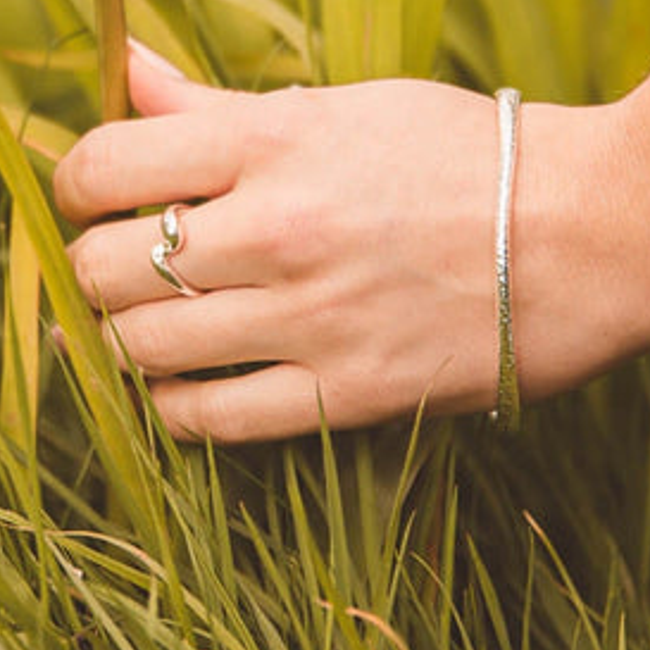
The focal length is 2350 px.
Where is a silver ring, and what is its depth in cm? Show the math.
Position in the image: (170, 251)
Endpoints: (167, 208), (179, 294)
Size in pixels = √((179 - 167)² + (294 - 208)²) = 87 px
Physical size ≈ 1.7 cm
Distance from the camera = focal length × physical size / size in pixels = 2350 × 1.7 / 87 = 45.9 cm
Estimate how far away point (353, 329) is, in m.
0.46
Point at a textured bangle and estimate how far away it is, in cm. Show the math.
Position in the image: (505, 263)
Endpoints: (505, 429), (508, 89)
Size in pixels = √((508 - 505)² + (429 - 89)²) = 340 px
Physical size ≈ 6.8 cm
Distance from the camera = focal length × physical size / size in pixels = 2350 × 6.8 / 340 = 47.0 cm
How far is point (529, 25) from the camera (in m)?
0.59
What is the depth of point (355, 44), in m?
0.53
